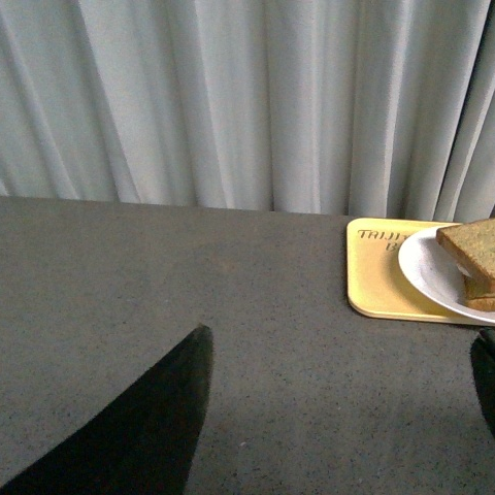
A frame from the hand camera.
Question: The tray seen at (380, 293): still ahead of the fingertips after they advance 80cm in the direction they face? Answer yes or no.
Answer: no

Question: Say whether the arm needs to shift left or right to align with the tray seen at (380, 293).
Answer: Hmm, right.

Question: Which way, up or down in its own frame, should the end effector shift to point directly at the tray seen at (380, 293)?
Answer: You'd move down.

